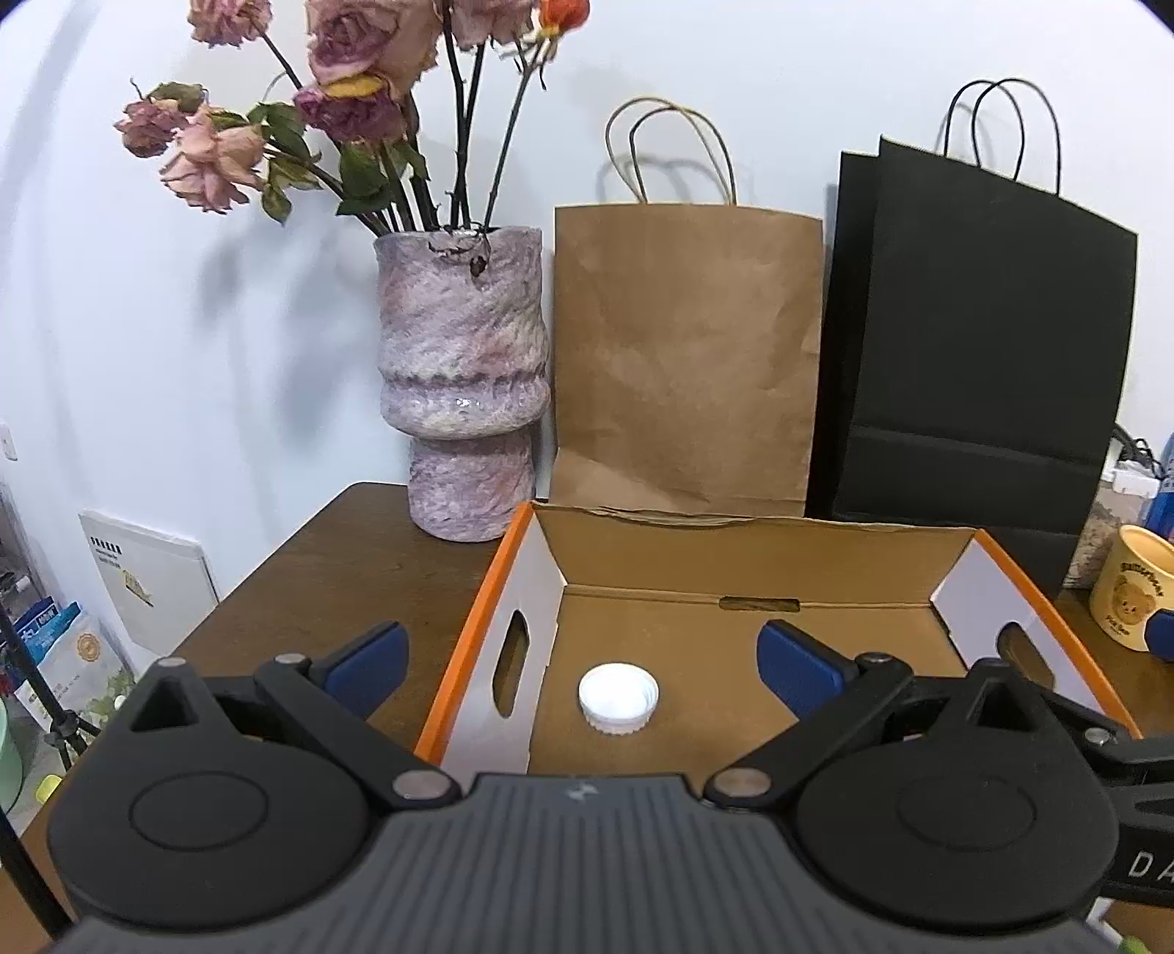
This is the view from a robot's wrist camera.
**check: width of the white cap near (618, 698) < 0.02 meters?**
no

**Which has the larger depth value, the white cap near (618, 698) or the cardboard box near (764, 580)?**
Between the white cap near (618, 698) and the cardboard box near (764, 580), the greater distance from the camera belongs to the cardboard box.

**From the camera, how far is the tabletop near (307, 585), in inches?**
From where the picture was taken, the tabletop near (307, 585) is about 14.8 inches away.

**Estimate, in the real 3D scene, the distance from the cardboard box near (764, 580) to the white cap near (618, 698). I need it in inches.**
The real-world distance between the cardboard box near (764, 580) and the white cap near (618, 698) is approximately 5.8 inches.

